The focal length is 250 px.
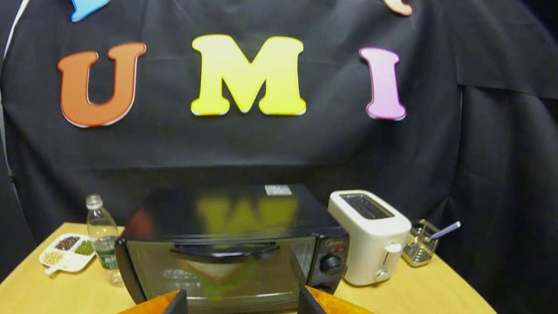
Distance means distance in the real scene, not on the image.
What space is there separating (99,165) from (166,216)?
456 millimetres

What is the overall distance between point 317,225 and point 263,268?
97 millimetres

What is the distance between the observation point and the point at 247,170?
680 millimetres

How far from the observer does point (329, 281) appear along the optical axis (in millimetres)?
306

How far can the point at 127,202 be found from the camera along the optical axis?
0.61m

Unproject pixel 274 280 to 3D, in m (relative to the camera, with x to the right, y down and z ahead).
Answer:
(-0.001, 0.191, 0.296)

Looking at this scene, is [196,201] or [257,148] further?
[257,148]

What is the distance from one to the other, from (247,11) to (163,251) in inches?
29.85

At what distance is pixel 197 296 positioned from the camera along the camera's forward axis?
281mm

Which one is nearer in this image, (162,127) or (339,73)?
(162,127)

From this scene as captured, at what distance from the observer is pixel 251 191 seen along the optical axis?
42.8cm

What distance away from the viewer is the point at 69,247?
38.7 cm

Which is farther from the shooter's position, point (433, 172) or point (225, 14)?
point (433, 172)

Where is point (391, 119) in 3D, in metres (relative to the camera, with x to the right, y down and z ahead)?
(0.385, -0.153, 0.764)

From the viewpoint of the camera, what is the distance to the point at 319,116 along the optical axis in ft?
2.34

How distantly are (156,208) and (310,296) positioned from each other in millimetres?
297

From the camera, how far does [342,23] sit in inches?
28.03

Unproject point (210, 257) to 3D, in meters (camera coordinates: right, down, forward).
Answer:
(-0.074, 0.126, 0.241)

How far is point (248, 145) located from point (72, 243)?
0.56m

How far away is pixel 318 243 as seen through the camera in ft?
0.94

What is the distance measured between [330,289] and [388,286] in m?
0.18

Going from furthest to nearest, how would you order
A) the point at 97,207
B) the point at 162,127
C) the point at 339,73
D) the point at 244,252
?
1. the point at 339,73
2. the point at 162,127
3. the point at 97,207
4. the point at 244,252

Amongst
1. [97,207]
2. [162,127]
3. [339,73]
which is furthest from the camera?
[339,73]
